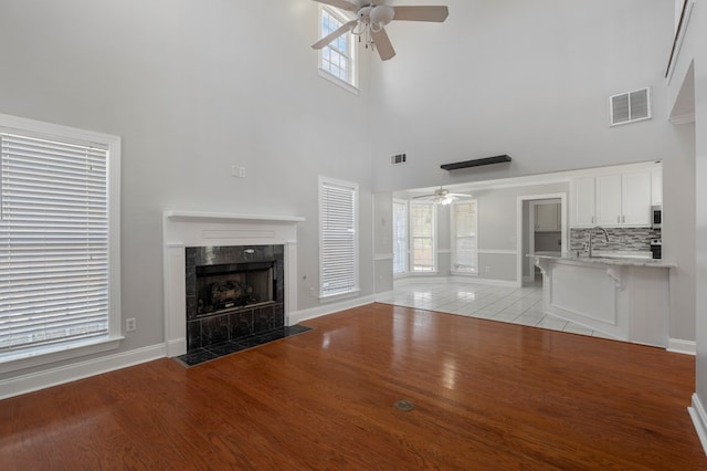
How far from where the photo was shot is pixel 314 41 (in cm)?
529

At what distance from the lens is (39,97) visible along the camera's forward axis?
9.24ft

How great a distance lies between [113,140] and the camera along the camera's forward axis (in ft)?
10.5

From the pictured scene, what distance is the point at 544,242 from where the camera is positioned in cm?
985

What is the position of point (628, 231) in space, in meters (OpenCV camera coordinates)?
(5.45, -0.08, 6.36)

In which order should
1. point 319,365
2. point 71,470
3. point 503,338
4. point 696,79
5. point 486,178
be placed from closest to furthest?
point 71,470 < point 696,79 < point 319,365 < point 503,338 < point 486,178

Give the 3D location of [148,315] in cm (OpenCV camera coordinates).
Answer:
(-221, 86, 345)

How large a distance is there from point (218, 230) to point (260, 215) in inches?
24.5

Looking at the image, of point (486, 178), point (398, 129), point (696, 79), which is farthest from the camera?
point (398, 129)

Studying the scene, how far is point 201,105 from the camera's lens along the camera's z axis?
389 centimetres

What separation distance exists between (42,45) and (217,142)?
5.45 feet

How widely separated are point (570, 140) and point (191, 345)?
5.39 m

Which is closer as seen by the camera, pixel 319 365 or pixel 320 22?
pixel 319 365

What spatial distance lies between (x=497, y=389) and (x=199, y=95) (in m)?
4.46

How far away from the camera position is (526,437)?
209 centimetres

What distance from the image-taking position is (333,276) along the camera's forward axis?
5.58 metres

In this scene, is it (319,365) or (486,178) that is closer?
(319,365)

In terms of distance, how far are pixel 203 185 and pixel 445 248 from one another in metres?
7.33

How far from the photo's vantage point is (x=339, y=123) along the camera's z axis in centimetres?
572

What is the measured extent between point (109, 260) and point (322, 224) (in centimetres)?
293

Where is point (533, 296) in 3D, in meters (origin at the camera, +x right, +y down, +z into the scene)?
(3.83, 1.31, 6.84)

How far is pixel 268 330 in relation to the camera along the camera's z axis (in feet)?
14.8

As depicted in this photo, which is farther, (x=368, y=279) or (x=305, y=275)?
(x=368, y=279)
